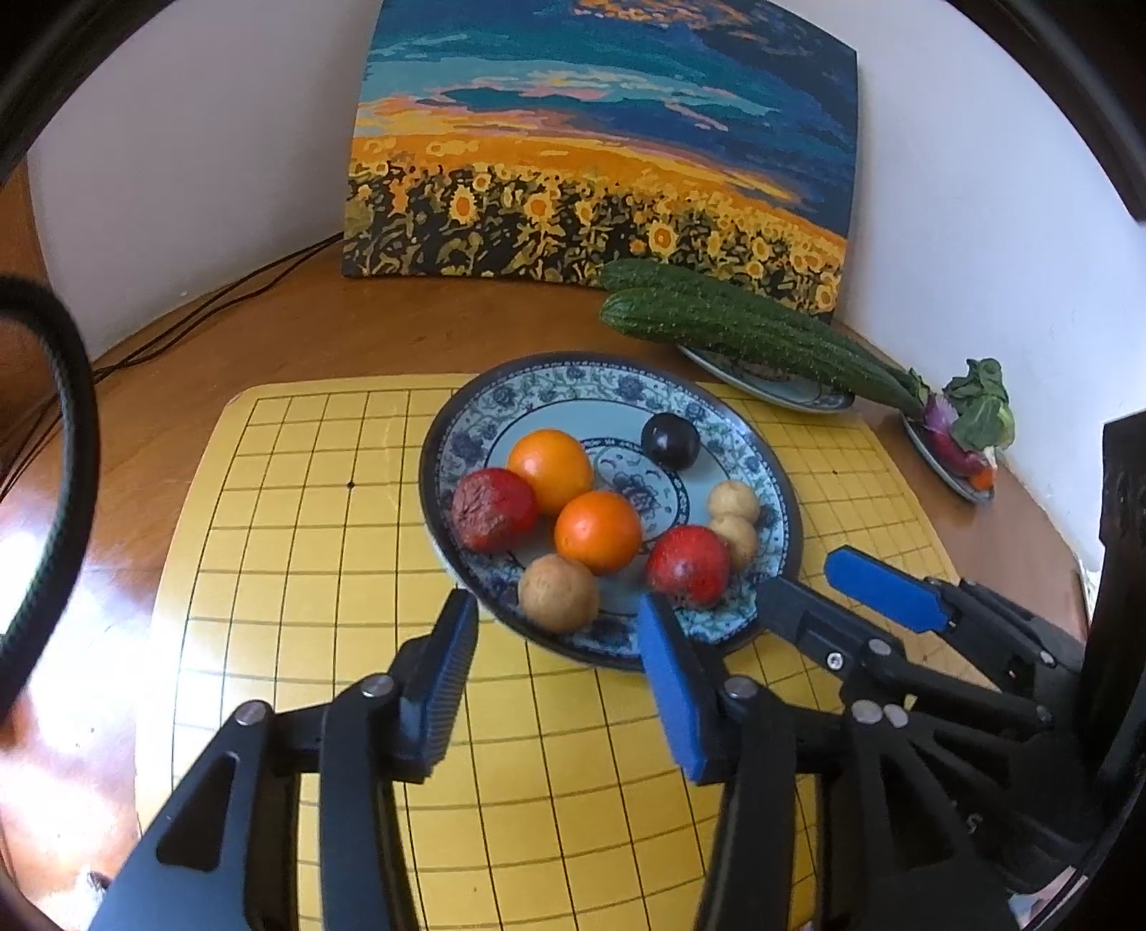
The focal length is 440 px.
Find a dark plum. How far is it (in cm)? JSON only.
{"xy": [670, 440], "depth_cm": 19.8}
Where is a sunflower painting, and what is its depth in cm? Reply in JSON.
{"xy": [601, 143], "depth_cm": 28.2}
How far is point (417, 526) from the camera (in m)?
0.176
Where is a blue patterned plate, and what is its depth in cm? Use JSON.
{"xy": [503, 423], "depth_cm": 21.1}
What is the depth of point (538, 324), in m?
0.302
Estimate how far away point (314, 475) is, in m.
0.183
